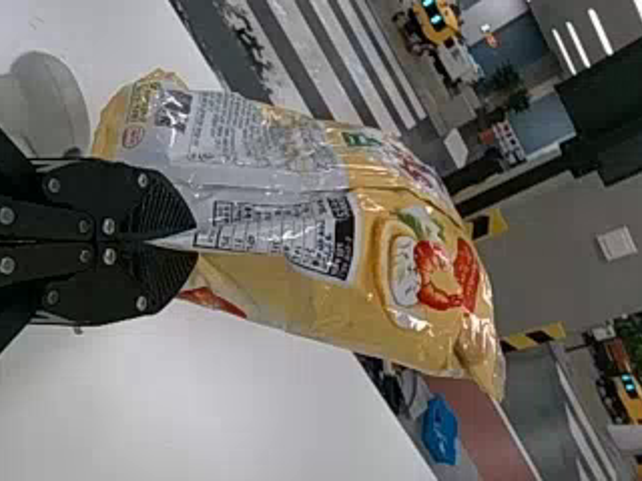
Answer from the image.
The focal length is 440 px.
Prompt: Estimate the distance between the camera and the surface at (604,195). Give it in metres. Tell me briefly.
Response: 1.82 metres.

Prompt: How far away does the surface at (277,51) sit from the point where this was shot (metres)? Tell me briefly.
Response: It's 2.71 metres away.

Prompt: Which is at less depth: the surface at (281,351) or the surface at (580,301)? Tell me briefly.
Response: The surface at (281,351), it seems.

Prompt: Camera distance of the surface at (37,357) (metres)? Tell me briefly.
Response: The camera is 0.31 metres from the surface at (37,357).

Prompt: please estimate depth for the surface at (454,61)
Give it in metres. Tell me briefly.
Response: Close to 8.06 metres.

Prompt: Need depth of the surface at (638,325) from the camera. Give it in metres. Tell me briefly.
Response: I'd say 7.44 metres.

Prompt: Calculate the distance from the surface at (281,351) to the surface at (37,357). Give it in metres. Tell me briefly.
Response: Somewhere around 0.27 metres.

Prompt: In the actual world, the surface at (454,61) is how far from the surface at (604,195) (metres)? Tell me briefly.
Response: Best guess: 7.12 metres.

